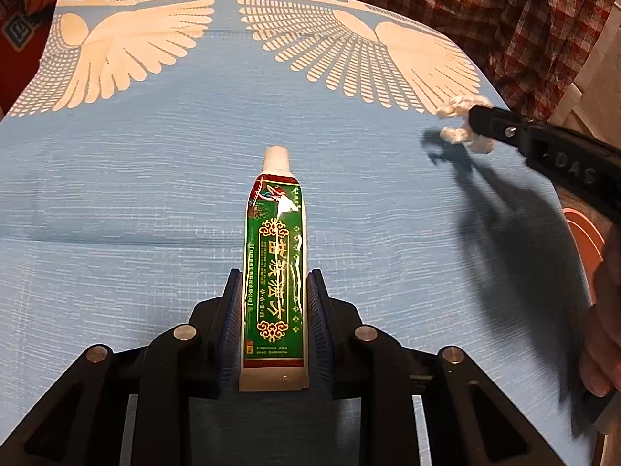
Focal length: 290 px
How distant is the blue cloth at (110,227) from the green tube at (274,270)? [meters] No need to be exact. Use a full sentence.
A string stretched from the green tube to the blue cloth would measure 0.08m.
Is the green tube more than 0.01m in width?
Yes.
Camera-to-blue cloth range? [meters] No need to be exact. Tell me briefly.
Measured from the camera, the blue cloth is 0.13m away.
